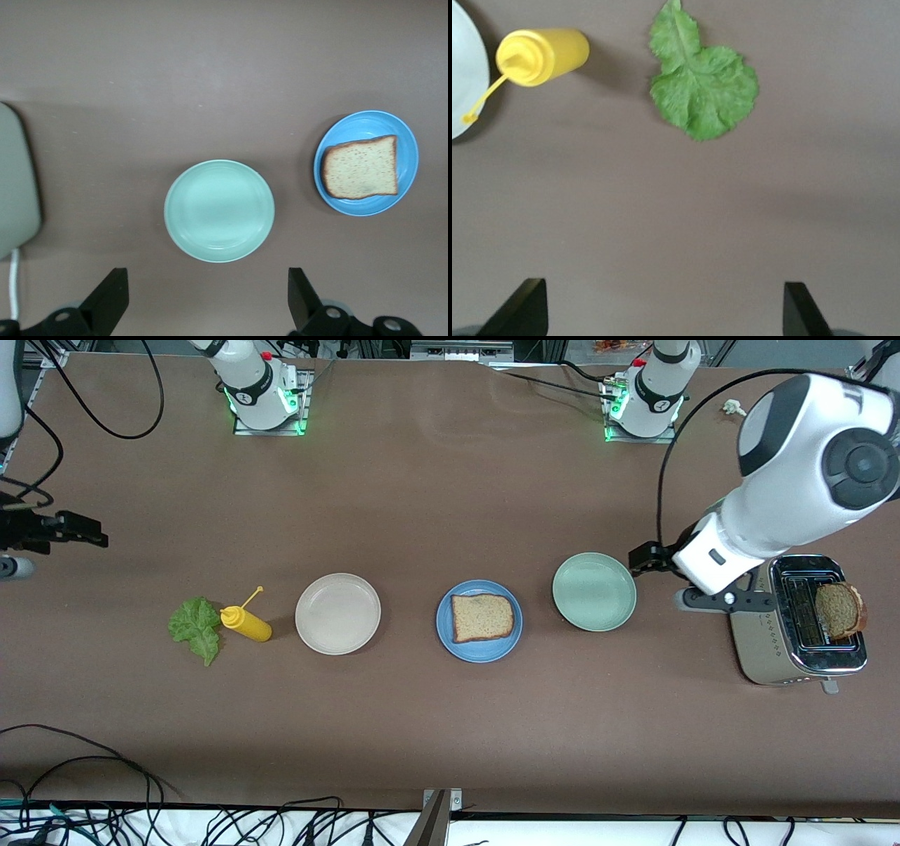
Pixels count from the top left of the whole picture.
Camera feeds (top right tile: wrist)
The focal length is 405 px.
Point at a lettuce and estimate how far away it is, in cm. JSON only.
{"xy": [701, 83], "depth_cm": 47.3}
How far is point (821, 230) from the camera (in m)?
0.533
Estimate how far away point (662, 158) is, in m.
0.511
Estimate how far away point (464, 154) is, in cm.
51.9
